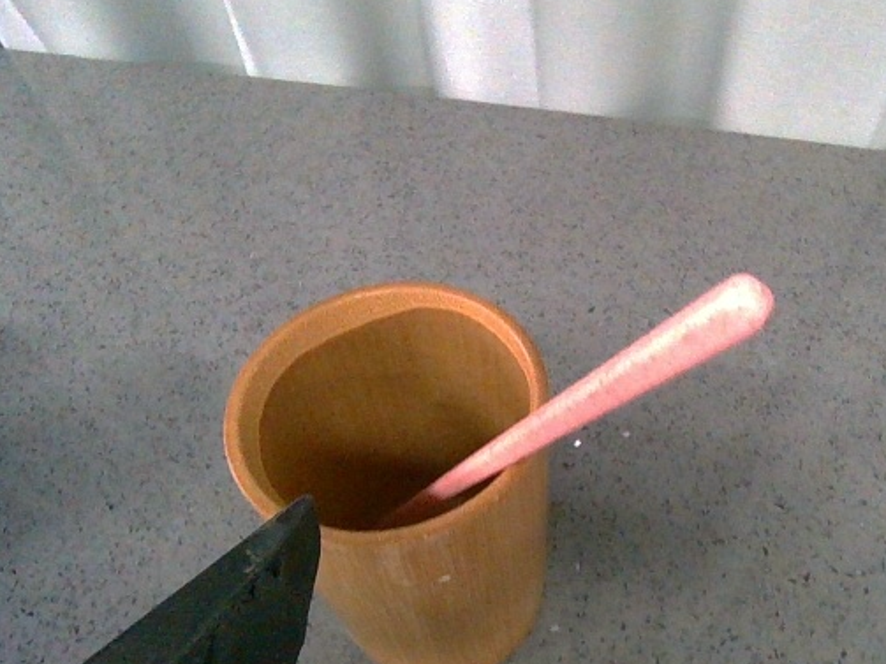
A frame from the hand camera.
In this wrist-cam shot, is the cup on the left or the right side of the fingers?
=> Left.
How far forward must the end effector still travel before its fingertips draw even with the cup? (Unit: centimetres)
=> 11.3 centimetres.
